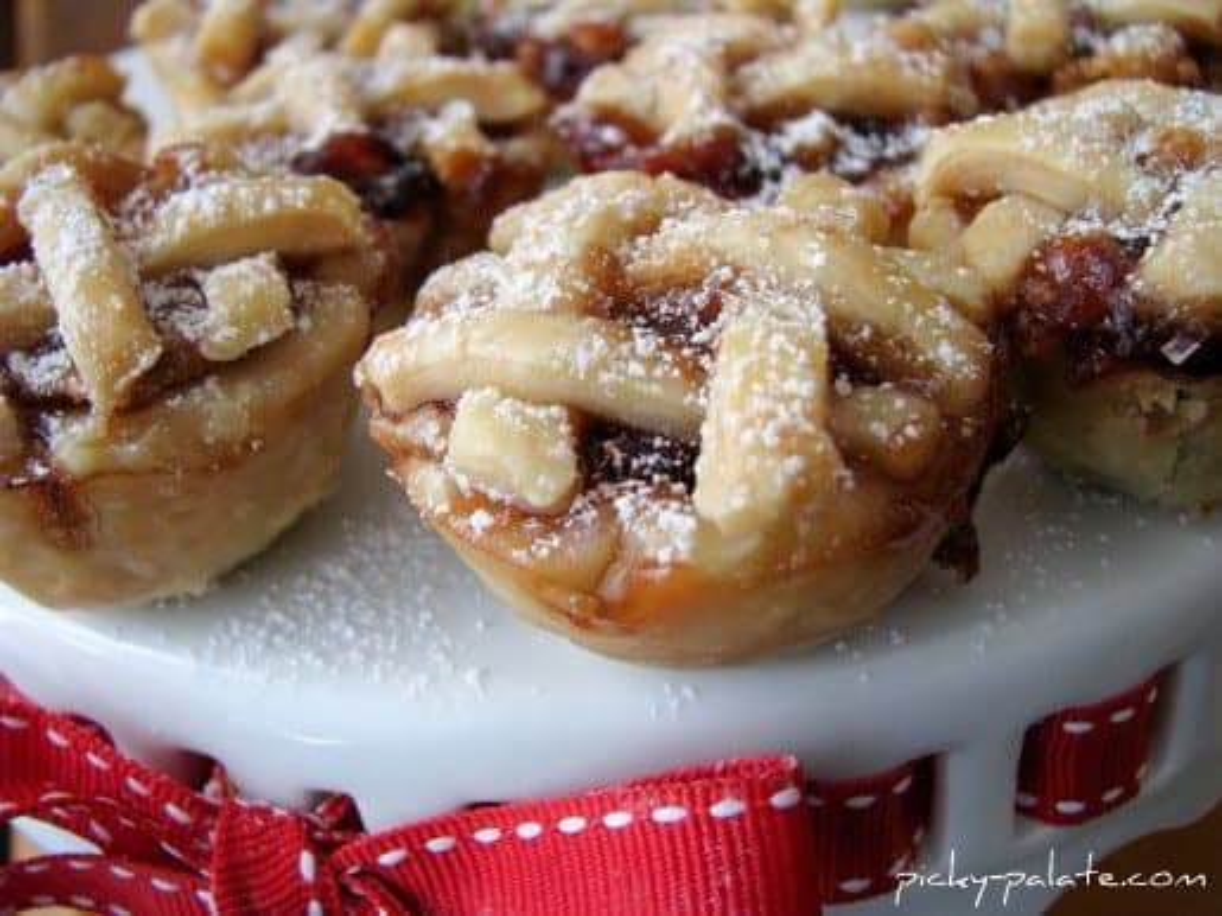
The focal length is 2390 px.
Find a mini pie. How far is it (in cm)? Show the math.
Pixel: (691, 416)
Edges: (373, 411), (995, 416)
Size in pixels = sqrt((995 - 373)^2 + (416 - 411)^2) = 622 px
Real size: about 5.4 cm
Depth = focal length * real size / size in pixels = 2390 * 5.4 / 622 = 20.7 cm
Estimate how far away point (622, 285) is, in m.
0.22
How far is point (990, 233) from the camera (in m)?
0.22
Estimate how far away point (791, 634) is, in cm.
20.9
